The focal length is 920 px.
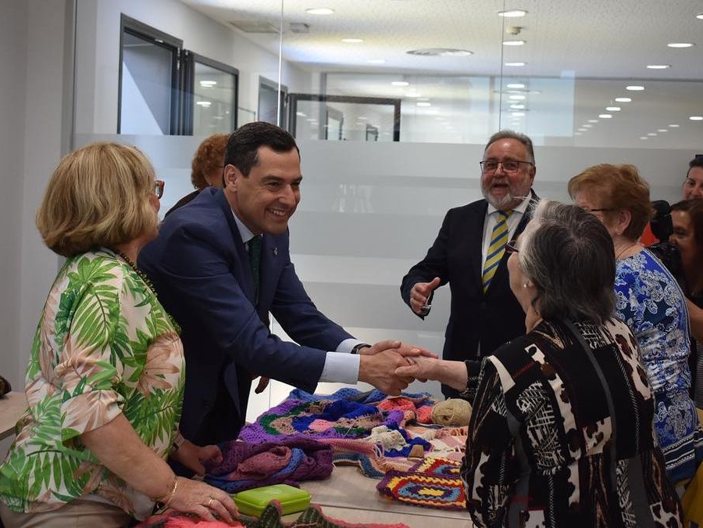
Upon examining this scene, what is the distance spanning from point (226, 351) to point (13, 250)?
344 centimetres

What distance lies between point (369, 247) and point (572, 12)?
1615mm

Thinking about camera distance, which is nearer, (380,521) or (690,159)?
(380,521)

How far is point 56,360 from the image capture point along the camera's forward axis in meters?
1.75

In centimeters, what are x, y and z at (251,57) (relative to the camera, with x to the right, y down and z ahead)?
(-55, -114, 508)

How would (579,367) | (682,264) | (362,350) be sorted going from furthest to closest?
(682,264) > (362,350) > (579,367)

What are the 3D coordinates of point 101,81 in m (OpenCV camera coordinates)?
(-1.42, -1.04, 5.21)

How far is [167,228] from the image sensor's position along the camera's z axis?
235cm

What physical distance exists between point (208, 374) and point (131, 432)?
0.63 meters

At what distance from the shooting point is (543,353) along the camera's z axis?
1.73m

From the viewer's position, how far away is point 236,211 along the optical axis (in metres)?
2.46

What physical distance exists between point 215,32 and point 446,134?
1.41 m

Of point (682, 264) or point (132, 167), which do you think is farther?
point (682, 264)

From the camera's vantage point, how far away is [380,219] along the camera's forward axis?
498 centimetres

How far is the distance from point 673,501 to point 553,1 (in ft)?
11.4

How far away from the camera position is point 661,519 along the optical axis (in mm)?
1817

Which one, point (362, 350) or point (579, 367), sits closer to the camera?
point (579, 367)

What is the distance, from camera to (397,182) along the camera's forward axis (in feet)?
16.2

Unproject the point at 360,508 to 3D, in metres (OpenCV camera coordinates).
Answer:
(0.02, 0.55, 2.07)

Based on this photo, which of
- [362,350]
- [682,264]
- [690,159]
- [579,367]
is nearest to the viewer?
[579,367]

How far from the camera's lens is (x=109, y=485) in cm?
178

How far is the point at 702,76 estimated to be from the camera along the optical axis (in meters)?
4.67

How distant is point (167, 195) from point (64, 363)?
361cm
